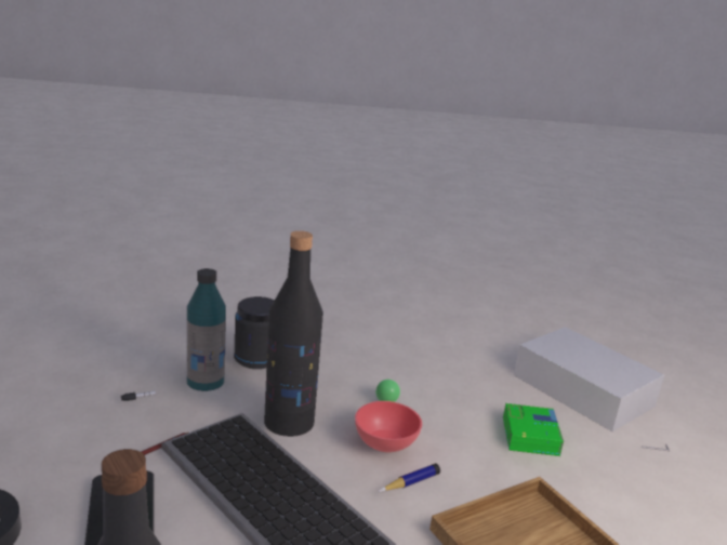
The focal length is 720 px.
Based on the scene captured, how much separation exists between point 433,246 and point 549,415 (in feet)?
2.663

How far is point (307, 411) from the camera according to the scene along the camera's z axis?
3.451 feet

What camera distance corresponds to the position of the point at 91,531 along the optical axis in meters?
0.840

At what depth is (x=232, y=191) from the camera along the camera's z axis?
2133mm

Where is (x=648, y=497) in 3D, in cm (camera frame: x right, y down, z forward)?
(39.8, 31.5, 99.9)

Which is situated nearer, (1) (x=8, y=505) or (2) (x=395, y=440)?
(1) (x=8, y=505)

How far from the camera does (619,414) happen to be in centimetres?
113.5

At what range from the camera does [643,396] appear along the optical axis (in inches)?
46.19

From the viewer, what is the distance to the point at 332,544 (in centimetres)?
84.6

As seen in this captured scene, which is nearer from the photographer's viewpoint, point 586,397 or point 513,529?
point 513,529

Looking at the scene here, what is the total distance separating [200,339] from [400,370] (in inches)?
14.06

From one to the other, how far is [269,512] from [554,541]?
1.172ft

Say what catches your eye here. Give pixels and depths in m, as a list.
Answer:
- keyboard (267, 488): 0.923 m
- bottle (206, 334): 1.107 m

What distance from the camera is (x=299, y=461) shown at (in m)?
0.986

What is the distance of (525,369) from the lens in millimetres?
1257

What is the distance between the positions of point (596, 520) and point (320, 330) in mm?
449

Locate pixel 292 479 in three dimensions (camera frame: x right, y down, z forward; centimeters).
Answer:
(-9.2, 27.1, 94.2)
